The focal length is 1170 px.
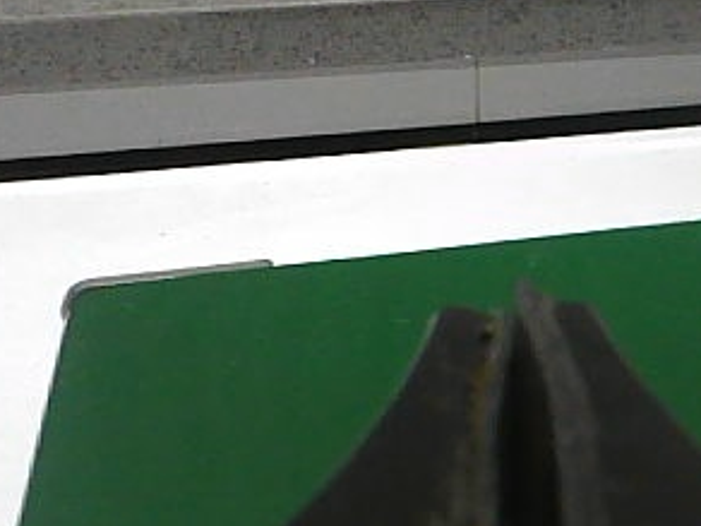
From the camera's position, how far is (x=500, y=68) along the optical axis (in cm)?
64.5

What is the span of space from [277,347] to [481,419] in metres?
0.353

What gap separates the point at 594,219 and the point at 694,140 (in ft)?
0.319

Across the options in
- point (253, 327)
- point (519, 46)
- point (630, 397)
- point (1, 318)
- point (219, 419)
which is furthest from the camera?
point (519, 46)

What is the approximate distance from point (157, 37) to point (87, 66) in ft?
0.135

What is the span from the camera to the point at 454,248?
0.483 metres

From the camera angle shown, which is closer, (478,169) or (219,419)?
(219,419)

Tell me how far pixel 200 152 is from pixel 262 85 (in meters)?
0.058

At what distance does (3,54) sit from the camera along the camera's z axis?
63.2cm

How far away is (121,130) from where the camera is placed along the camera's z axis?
2.195 feet

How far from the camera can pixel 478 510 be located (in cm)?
8.3

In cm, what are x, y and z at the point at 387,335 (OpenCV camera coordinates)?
(1.4, 2.7, 44.8)

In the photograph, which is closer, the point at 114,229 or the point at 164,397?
the point at 164,397

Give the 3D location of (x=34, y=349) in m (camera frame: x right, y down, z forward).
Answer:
(-0.140, 0.037, 0.565)

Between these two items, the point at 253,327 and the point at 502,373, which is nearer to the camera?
the point at 502,373

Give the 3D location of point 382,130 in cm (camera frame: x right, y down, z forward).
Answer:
(1.8, -7.5, 67.3)

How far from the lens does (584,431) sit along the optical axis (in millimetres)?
93

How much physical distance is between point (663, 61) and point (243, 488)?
1.224ft

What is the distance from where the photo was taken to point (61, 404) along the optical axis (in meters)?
0.434

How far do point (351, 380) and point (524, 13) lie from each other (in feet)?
0.887

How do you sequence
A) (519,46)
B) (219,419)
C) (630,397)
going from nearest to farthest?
(630,397), (219,419), (519,46)

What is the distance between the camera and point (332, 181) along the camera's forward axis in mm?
652

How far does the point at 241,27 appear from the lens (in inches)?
24.48
